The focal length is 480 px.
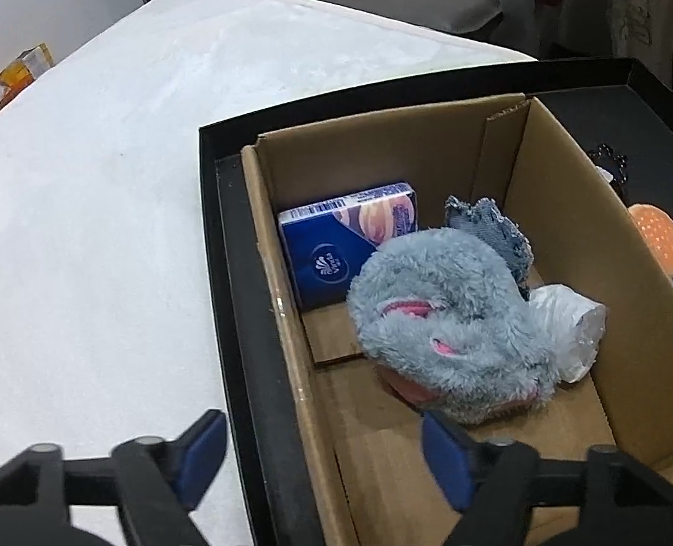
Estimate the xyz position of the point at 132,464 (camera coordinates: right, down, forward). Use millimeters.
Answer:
(-40, 37, 83)

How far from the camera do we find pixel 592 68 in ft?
1.24

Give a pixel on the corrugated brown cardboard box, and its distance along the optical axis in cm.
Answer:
(654, 320), 17.2 cm

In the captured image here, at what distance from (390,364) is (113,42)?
60.8cm

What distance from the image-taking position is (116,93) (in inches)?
18.53

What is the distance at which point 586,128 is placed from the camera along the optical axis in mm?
359

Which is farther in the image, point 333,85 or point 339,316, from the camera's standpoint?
point 333,85

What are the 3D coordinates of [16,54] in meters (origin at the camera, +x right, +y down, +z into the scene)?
(-0.990, -0.708, 1.143)

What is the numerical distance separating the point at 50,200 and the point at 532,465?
43.2cm

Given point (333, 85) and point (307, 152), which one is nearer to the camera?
point (307, 152)

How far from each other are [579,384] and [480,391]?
82 millimetres

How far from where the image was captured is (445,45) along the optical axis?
1.450ft

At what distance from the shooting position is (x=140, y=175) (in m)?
0.38

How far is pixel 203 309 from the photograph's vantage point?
29.0 centimetres

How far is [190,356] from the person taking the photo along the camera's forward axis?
0.27 meters

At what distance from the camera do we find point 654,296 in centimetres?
17.0

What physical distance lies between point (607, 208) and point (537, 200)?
6.1 centimetres

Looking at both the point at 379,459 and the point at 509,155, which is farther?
the point at 509,155
